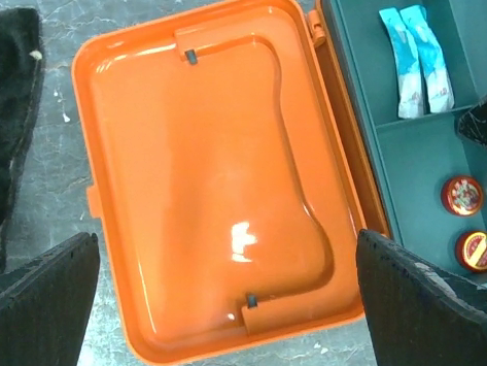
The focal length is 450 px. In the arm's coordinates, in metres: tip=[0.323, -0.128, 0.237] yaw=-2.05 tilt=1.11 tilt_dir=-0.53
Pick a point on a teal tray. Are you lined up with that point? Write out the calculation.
Teal tray: at (405, 160)
Where the gripper would land, going straight down: (201, 265)
Gap right in the picture ≈ 0.127 m
Gap up in the picture ≈ 0.065 m
Picture right, in the arm's axes = (cos(yaw), sin(yaw)) = (cos(-2.05), sin(-2.05)) = (-0.461, -0.887)
Picture up, in the arm's axes = (-sin(yaw), cos(yaw)) = (0.887, -0.461)
Move = gap right × picture right + gap up × picture up = 0.127 × (-0.461, -0.887) + 0.065 × (0.887, -0.461) = (-0.001, -0.143) m
Target = tip + move = (0.323, -0.128) + (-0.001, -0.143) = (0.322, -0.271) m
Distance to move = √((-0.001)² + (-0.143)²) = 0.143 m
Lined up (within 0.02 m)? 0.143 ≥ 0.02, so no
